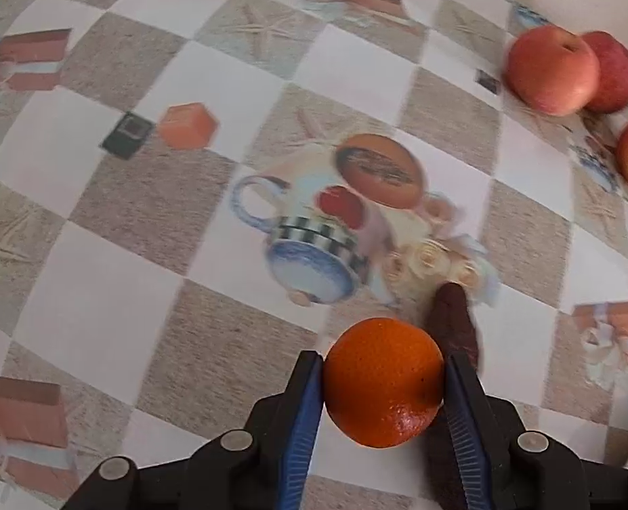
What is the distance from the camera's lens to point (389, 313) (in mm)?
195

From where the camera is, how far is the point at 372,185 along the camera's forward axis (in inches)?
8.37

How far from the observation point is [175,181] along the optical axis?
7.45 inches

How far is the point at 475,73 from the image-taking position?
26.5 cm

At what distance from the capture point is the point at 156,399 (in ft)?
0.521

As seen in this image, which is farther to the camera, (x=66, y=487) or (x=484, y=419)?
(x=66, y=487)

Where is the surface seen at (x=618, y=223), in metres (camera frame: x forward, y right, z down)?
(0.251, 0.227, -0.024)

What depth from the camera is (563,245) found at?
0.752ft

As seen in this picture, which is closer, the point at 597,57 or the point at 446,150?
the point at 446,150

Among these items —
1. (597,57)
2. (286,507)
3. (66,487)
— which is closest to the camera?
(286,507)

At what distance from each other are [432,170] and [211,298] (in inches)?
5.39

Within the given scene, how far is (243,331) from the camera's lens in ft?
0.581

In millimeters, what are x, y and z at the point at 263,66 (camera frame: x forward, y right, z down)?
(220, -31, -107)

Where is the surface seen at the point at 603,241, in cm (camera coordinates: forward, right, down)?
(23.9, 20.0, -0.9)

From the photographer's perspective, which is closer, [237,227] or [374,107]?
[237,227]

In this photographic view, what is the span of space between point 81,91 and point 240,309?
0.148 meters

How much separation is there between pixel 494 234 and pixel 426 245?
46 mm

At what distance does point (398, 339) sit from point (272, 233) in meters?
0.099

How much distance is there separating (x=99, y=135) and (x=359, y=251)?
0.477 feet

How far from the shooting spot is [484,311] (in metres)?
0.206

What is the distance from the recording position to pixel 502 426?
0.251ft

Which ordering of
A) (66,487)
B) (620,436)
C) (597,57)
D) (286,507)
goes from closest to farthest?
1. (286,507)
2. (66,487)
3. (620,436)
4. (597,57)

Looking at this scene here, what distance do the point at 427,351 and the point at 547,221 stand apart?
17.4 centimetres
